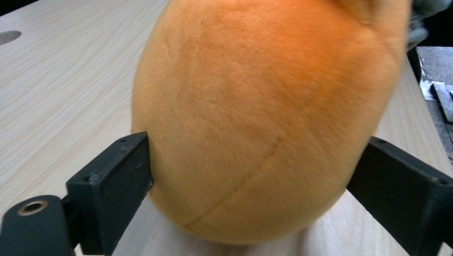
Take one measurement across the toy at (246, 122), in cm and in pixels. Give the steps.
True size ≈ 8.9 cm
Edge pixels: (131, 122), (378, 122)
Size in pixels = 378 - 131 = 247 px
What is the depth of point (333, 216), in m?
0.134
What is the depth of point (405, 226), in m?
0.069
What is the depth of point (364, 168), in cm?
8.4
